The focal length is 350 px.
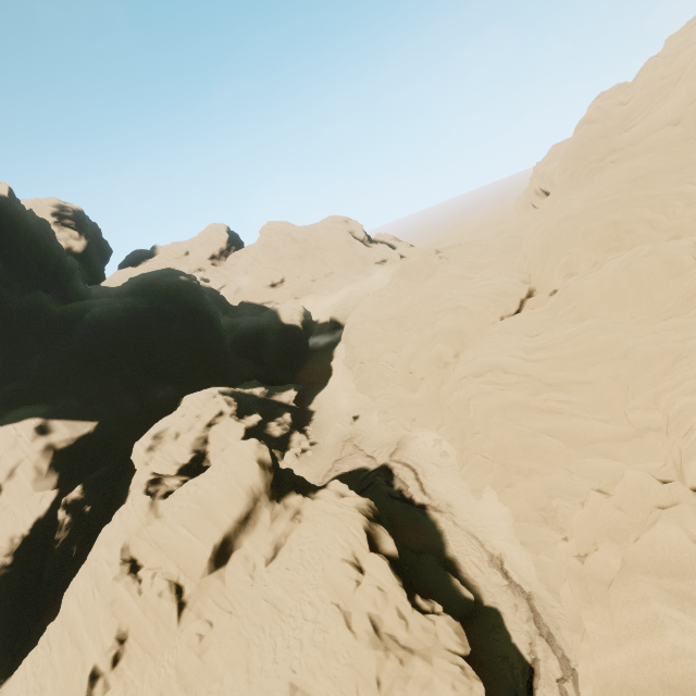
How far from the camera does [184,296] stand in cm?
5600

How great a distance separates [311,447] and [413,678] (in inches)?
1138

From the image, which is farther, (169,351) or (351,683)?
(169,351)

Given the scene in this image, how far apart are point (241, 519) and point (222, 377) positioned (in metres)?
37.9

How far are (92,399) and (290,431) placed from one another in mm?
24741

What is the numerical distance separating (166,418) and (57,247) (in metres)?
36.1

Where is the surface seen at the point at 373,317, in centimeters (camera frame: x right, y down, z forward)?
(358, -434, 4878)

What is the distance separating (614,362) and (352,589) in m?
19.6

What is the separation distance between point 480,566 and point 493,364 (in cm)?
1359

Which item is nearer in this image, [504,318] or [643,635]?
[643,635]

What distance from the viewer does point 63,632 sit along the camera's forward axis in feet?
62.8

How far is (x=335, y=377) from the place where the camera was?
5959 centimetres

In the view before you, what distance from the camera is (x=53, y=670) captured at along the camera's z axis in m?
18.0

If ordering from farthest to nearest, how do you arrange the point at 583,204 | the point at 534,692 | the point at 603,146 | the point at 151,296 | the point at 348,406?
the point at 151,296 → the point at 348,406 → the point at 603,146 → the point at 583,204 → the point at 534,692

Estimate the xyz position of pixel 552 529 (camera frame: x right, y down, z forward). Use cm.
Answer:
(1265, 1117, 2147)

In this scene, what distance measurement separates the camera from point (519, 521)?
23.3 metres

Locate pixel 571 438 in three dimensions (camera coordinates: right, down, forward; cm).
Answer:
(1364, 554, 2123)

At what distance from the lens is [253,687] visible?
15.4 m

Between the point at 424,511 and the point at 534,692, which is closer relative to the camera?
the point at 534,692

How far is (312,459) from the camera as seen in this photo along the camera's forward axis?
40.6m

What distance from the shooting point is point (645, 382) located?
18.4m

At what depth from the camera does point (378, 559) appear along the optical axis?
20.3 meters

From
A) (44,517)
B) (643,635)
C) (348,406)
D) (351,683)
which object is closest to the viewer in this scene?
(643,635)
